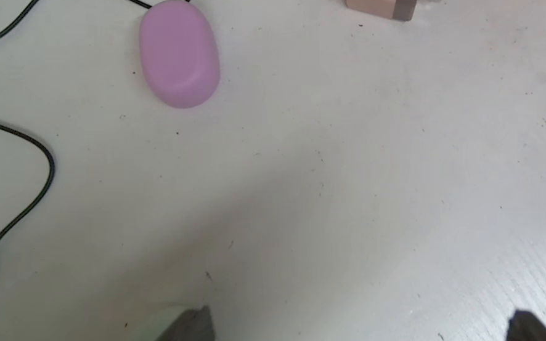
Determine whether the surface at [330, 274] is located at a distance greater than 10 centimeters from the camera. yes
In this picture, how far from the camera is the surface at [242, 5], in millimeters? Depth: 269 millimeters.
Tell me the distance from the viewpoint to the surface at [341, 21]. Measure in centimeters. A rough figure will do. It's roughly 26 centimeters from the lens.
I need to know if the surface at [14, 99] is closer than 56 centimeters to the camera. yes
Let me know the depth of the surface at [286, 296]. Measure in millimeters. The surface at [286, 296] sits about 238 millimeters away.
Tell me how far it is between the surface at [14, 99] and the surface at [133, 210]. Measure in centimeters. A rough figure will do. roughly 10 centimeters
